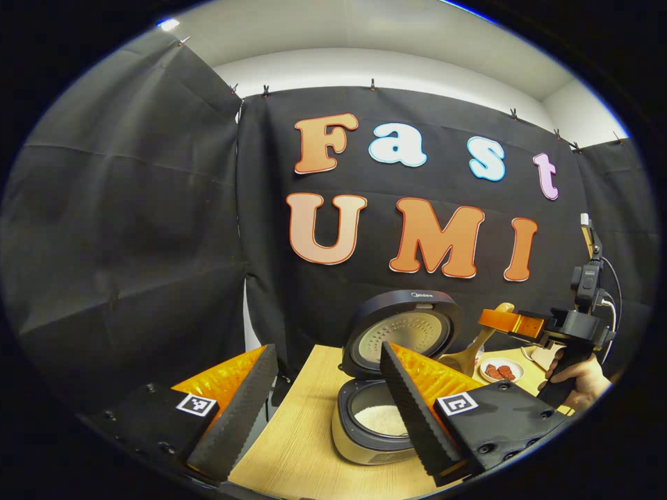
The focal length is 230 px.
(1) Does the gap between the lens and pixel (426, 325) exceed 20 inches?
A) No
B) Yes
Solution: A
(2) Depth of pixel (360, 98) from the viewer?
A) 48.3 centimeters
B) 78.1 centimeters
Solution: B
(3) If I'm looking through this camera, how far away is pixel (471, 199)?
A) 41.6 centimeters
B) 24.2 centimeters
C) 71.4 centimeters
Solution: C
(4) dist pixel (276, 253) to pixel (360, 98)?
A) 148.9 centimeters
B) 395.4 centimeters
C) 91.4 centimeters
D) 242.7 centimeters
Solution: C
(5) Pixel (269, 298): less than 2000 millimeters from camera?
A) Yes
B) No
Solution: A
